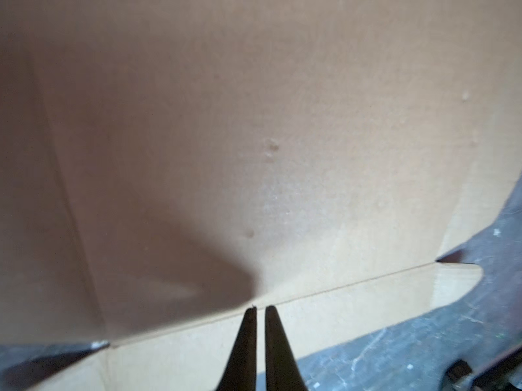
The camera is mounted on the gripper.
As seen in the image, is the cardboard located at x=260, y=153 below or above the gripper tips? In the image, the cardboard located at x=260, y=153 is above the gripper tips.
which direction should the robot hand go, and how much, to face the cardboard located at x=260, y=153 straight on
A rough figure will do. 1 mm to the right and 64 mm up in the gripper's frame.
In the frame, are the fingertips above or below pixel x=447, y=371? The fingertips appear above pixel x=447, y=371 in the frame.
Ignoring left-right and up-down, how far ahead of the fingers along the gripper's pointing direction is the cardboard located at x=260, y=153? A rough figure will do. Close to 16 mm.
